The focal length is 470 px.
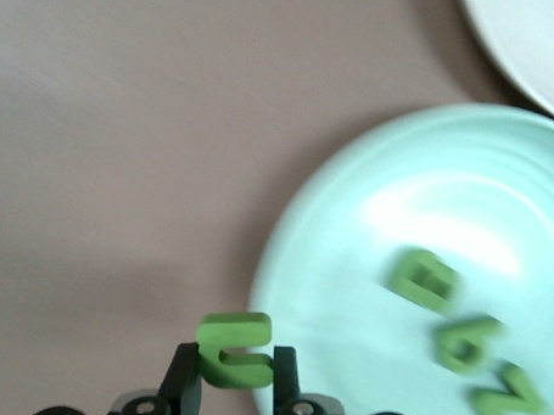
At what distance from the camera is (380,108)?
0.225m

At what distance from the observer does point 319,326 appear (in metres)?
0.221

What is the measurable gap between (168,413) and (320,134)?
0.143 metres

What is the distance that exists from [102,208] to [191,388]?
0.101 meters

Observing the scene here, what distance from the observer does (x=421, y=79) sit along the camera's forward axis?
0.227m

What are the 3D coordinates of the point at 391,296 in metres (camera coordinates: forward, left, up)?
(0.229, -0.055, -0.043)

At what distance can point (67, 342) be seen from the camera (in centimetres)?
21.2

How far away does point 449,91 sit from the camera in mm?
230

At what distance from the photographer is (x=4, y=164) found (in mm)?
201

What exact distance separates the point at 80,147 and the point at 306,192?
0.103m

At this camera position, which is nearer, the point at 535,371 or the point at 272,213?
the point at 272,213

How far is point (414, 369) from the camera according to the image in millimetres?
233

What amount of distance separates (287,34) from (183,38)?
47mm

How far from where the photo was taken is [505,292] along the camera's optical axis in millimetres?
239

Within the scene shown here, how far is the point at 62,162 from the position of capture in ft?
0.671

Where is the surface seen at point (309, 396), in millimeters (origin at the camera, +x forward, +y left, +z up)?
(136, -9, -55)

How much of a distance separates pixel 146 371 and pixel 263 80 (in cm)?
14.6

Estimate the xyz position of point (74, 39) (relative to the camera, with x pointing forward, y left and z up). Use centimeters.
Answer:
(20.0, 8.7, 7.2)

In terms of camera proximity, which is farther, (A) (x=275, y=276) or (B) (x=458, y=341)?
(B) (x=458, y=341)

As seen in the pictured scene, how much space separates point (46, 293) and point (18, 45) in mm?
109

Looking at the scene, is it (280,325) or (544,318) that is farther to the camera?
(544,318)
